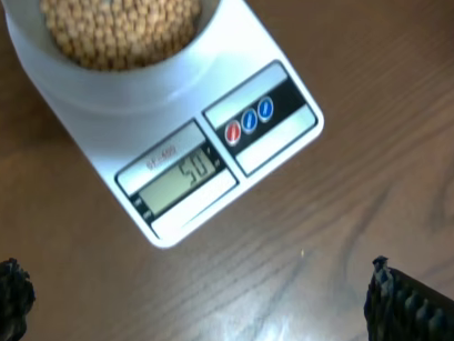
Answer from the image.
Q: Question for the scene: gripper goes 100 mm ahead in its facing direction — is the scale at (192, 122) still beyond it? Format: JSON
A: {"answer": true}
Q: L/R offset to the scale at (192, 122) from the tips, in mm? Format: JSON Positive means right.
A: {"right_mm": -6}
